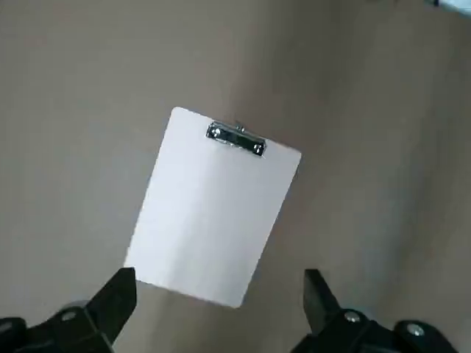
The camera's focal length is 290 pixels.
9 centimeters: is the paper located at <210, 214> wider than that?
Yes
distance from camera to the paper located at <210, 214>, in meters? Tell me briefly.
From the lens, the paper located at <210, 214> is about 0.488 meters away.
